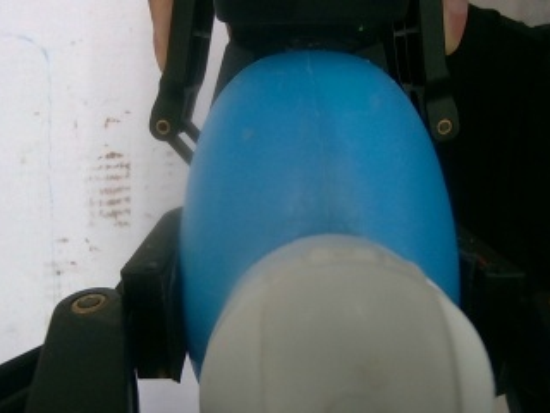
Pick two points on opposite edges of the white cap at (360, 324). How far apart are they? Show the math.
True size ~ 3.4 cm
Endpoints: (217, 324), (470, 324)
Apparent size = 470 - 217 = 253 px
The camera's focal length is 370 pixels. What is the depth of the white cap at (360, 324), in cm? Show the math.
Depth = focal length * true size / apparent size = 370 * 3.4 / 253 = 5.0 cm
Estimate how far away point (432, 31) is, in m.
0.118
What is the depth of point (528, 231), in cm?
38.5
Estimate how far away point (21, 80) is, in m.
0.359
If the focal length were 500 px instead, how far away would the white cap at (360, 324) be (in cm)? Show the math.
Depth = focal length * true size / apparent size = 500 * 3.4 / 253 = 6.7 cm
